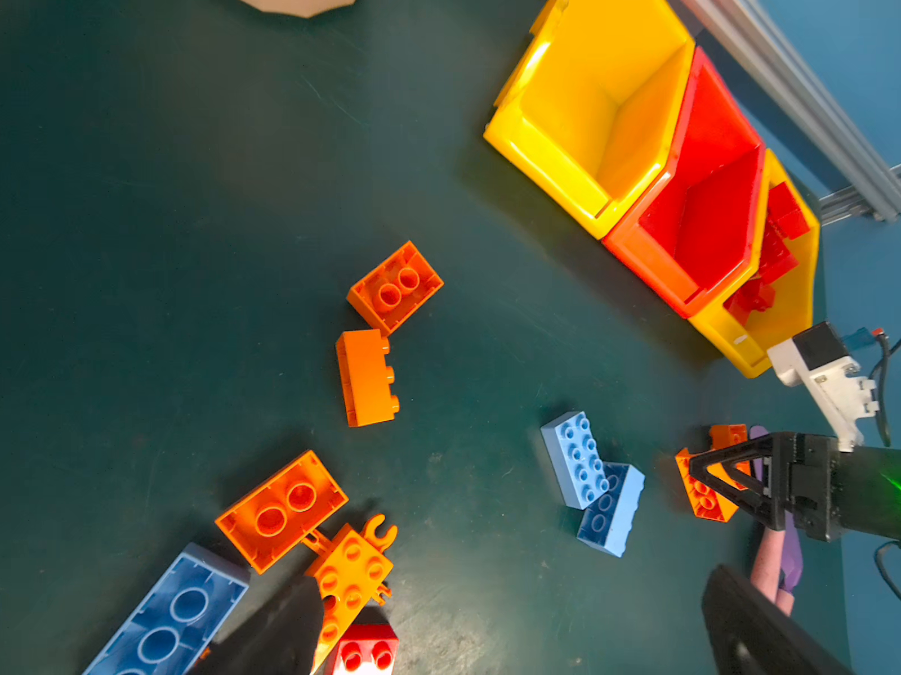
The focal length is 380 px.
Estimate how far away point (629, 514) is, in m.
0.294
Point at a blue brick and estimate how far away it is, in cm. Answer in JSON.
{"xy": [607, 516], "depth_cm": 29.1}
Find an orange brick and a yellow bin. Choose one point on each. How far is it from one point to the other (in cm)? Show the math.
Orange brick: at (273, 516), depth ~ 19.2 cm
Yellow bin: at (589, 102), depth ~ 35.8 cm
Offset in the image plane ~ 36.5 cm
Depth offset = 35.8 - 19.2 = 16.6 cm
Distance = sqrt(offset in the image plane**2 + depth offset**2) = sqrt(36.5**2 + 16.6**2) = 40.1 cm
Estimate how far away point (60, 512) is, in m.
0.163
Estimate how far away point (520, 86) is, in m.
0.247
